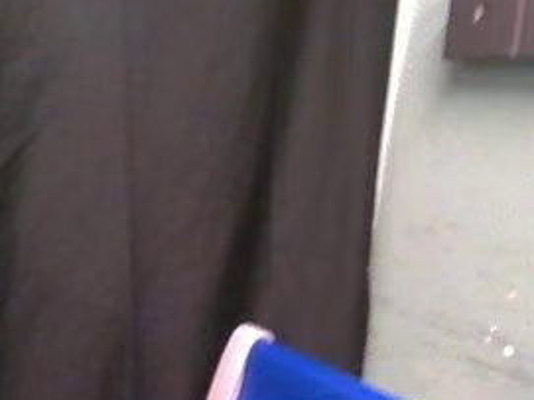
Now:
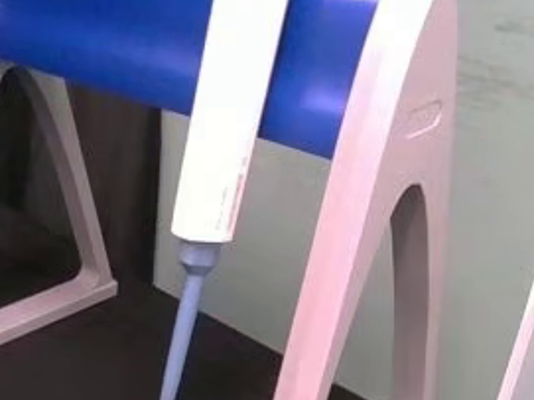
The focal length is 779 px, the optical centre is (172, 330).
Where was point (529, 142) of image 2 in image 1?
out of view
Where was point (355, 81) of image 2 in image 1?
out of view
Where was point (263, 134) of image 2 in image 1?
out of view
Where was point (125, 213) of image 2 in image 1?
out of view
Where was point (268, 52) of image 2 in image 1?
out of view
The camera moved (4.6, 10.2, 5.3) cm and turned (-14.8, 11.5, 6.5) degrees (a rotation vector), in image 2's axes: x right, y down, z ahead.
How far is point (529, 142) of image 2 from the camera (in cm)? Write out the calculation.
In image 1: out of view, so can't triangulate
Depth by eye ≈ 67.8 cm
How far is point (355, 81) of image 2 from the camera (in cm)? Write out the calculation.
In image 1: out of view, so can't triangulate
Depth by eye ≈ 29.8 cm
